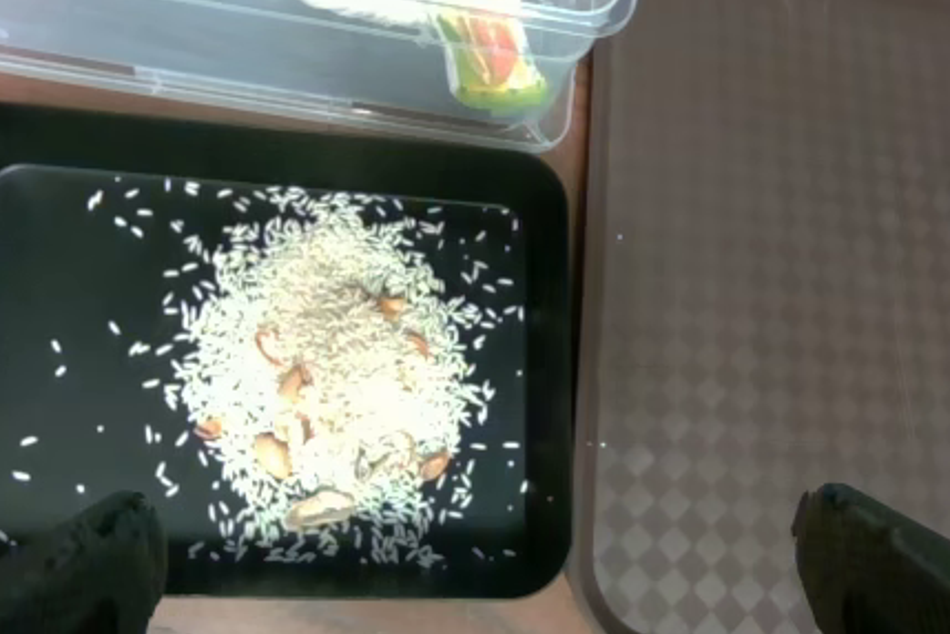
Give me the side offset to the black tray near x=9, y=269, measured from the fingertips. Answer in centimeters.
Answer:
Compared with the fingertips, the black tray near x=9, y=269 sits off to the side by 20.1cm left.
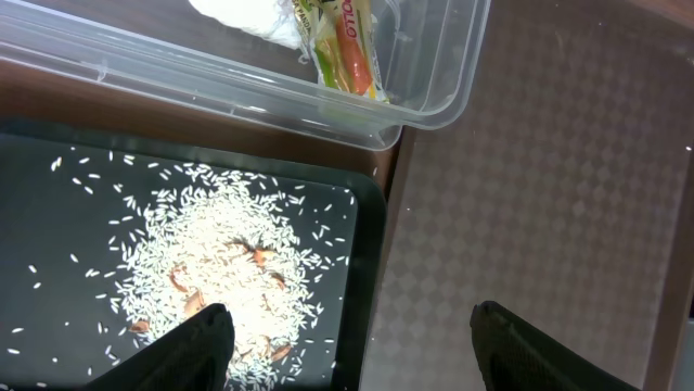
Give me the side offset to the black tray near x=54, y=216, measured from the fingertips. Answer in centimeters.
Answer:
Compared with the fingertips, the black tray near x=54, y=216 sits off to the side by 18.8cm left.
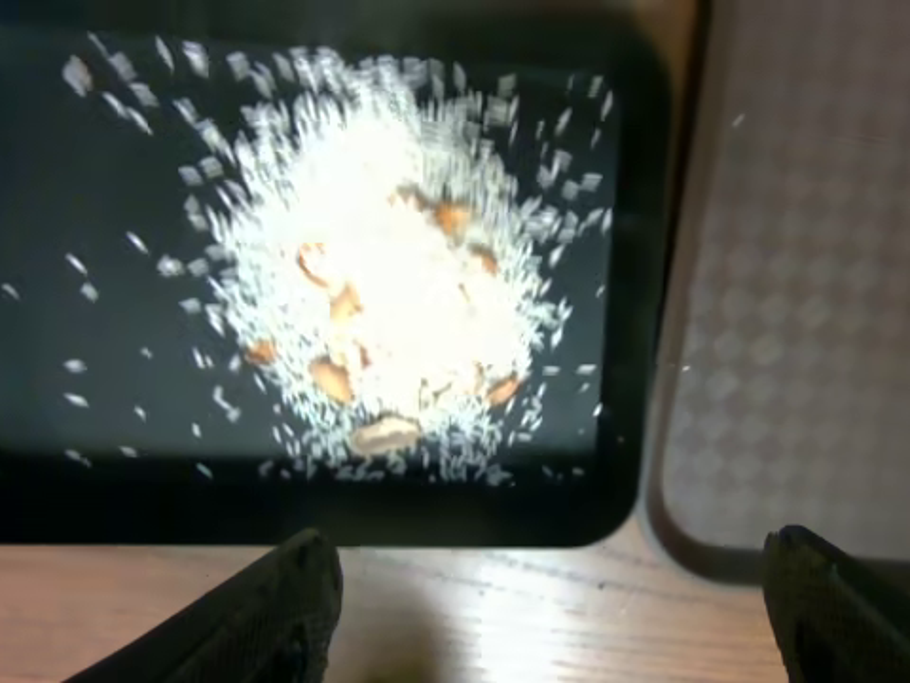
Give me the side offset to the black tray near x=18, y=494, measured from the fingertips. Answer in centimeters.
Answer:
Compared with the fingertips, the black tray near x=18, y=494 sits off to the side by 20.5cm left.
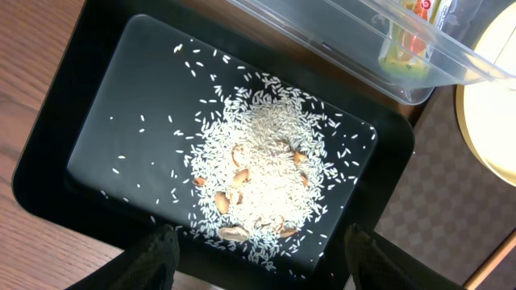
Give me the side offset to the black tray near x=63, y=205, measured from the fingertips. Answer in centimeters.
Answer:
Compared with the fingertips, the black tray near x=63, y=205 sits off to the side by 16.1cm left.
